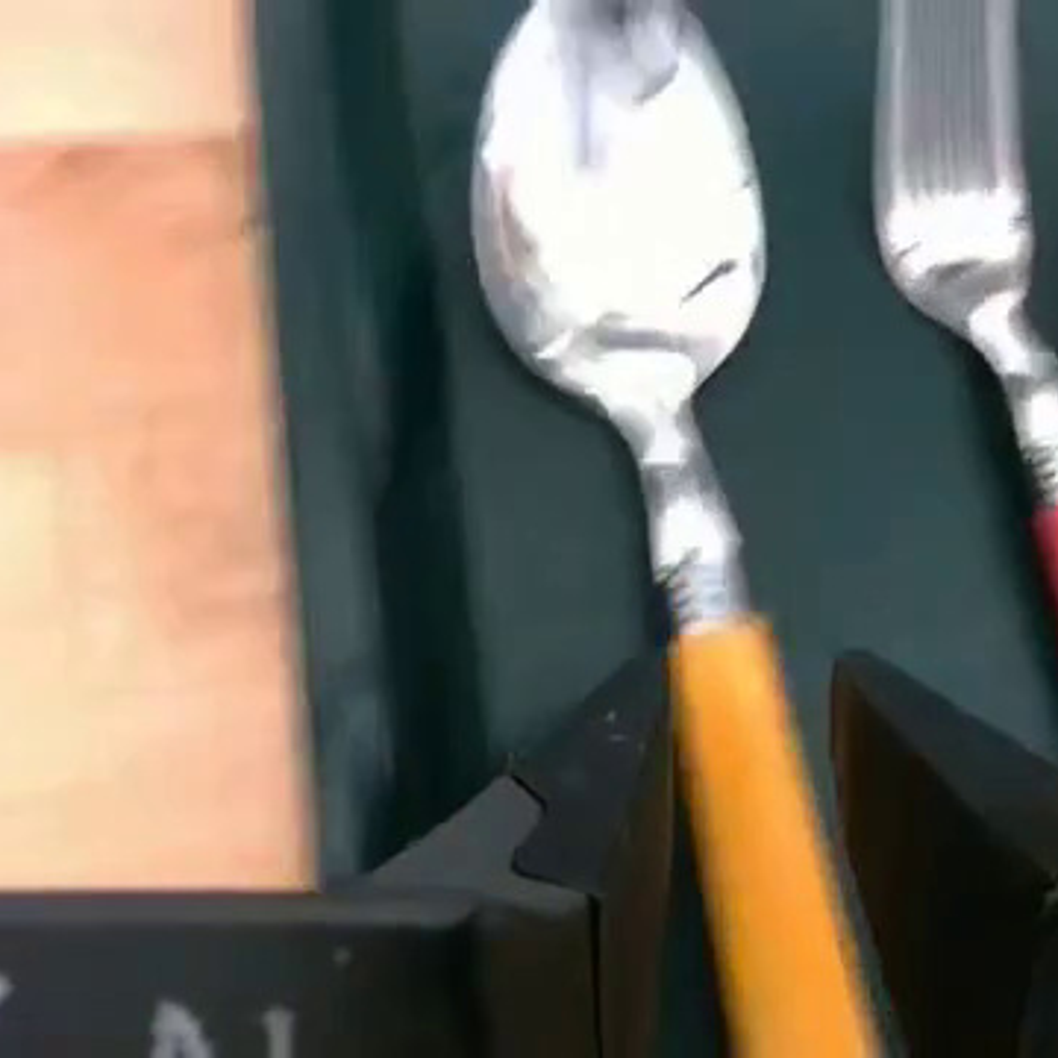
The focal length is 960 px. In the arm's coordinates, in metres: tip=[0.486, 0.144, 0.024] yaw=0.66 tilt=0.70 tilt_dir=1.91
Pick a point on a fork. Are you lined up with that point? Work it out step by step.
Fork: pixel (1041, 383)
Going straight down, the gripper lands at: (740, 710)
Gap right in the image ≈ 0.055 m
Gap up in the image ≈ 0.055 m
Image right, in the arm's axes = (cos(yaw), sin(yaw)) = (cos(0.66), sin(0.66)) = (0.790, 0.613)
Image up, in the arm's axes = (-sin(yaw), cos(yaw)) = (-0.613, 0.790)
Move = gap right × image right + gap up × image up = 0.055 × (0.790, 0.613) + 0.055 × (-0.613, 0.790) = (0.010, 0.077) m
Target = tip + move = (0.486, 0.144) + (0.010, 0.077) = (0.496, 0.221) m
Length of the move = √(0.010² + 0.077²) = 0.078 m
Lined up (within 0.02 m)? 0.078 ≥ 0.02, so no
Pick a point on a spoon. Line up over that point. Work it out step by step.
Spoon: pixel (609, 218)
Going straight down, the gripper lands at: (740, 710)
Gap right in the image ≈ -0.016 m
Gap up in the image ≈ 0.067 m
Image right, in the arm's axes = (cos(yaw), sin(yaw)) = (cos(0.66), sin(0.66)) = (0.790, 0.613)
Image up, in the arm's axes = (-sin(yaw), cos(yaw)) = (-0.613, 0.790)
Move = gap right × image right + gap up × image up = -0.016 × (0.790, 0.613) + 0.067 × (-0.613, 0.790) = (-0.054, 0.043) m
Target = tip + move = (0.486, 0.144) + (-0.054, 0.043) = (0.432, 0.187) m
Length of the move = √((-0.054)² + 0.043²) = 0.069 m
Lined up already (within 0.02 m)? 0.069 ≥ 0.02, so no
